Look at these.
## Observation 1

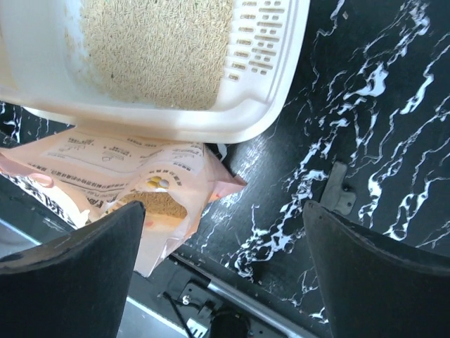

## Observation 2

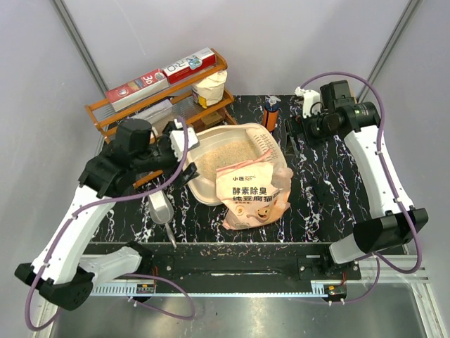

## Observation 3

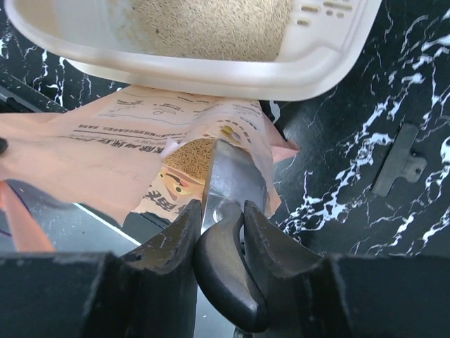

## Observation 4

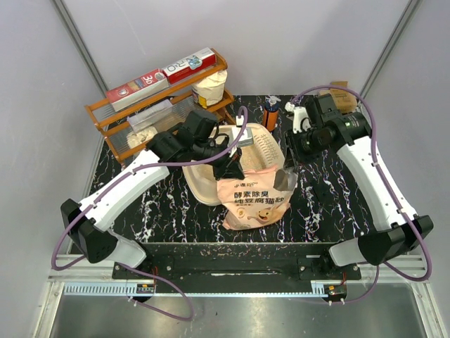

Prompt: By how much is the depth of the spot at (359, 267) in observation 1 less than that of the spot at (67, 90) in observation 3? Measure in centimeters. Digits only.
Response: 36.4

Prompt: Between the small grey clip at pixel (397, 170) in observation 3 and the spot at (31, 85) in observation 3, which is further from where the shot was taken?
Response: spot at (31, 85) in observation 3

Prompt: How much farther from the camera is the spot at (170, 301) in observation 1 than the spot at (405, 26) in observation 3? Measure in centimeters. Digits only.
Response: 18.1

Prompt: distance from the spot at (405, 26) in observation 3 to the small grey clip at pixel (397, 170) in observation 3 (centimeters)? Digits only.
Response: 17.0

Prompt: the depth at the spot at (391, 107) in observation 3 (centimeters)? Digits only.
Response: 33.8

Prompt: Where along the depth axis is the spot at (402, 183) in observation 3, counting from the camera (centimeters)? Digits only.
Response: 36.5

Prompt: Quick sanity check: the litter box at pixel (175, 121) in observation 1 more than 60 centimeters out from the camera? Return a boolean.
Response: False

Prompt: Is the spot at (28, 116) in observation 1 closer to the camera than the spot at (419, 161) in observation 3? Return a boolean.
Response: False

